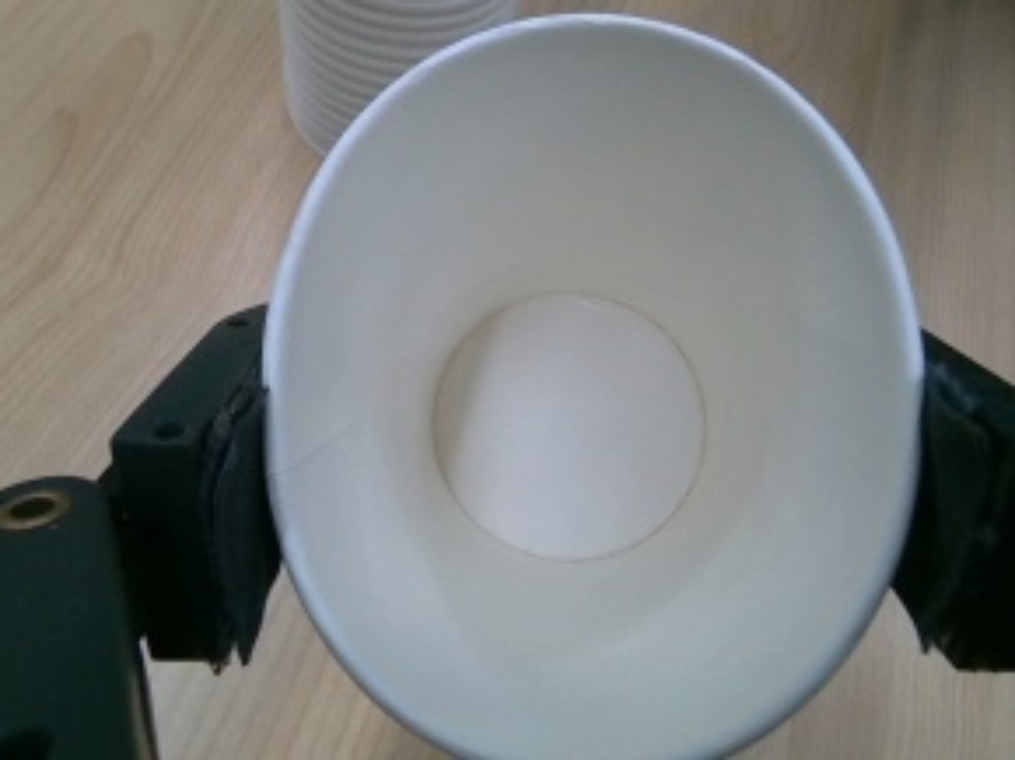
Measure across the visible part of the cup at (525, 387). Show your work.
Physical span ≈ 6.9 cm
Edge pixels: (271, 387), (918, 387)
Span in the image = 918 - 271 = 647 px
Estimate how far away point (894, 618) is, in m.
0.215
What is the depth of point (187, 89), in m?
0.263
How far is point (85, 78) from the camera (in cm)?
25.8
